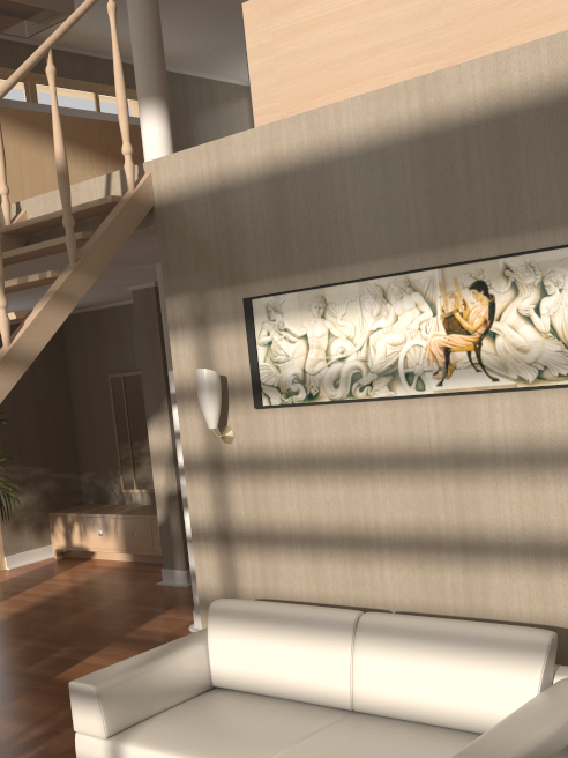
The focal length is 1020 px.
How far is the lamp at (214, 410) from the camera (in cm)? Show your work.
Opposite edges: (213, 370), (222, 441)
True size ≈ 32.4 cm
Apparent size = √((222 − 213)² + (441 − 370)²) = 72 px
Distance from the camera = focal length × true size ÷ apparent size = 1020 × 32.4 ÷ 72 = 459.0 cm
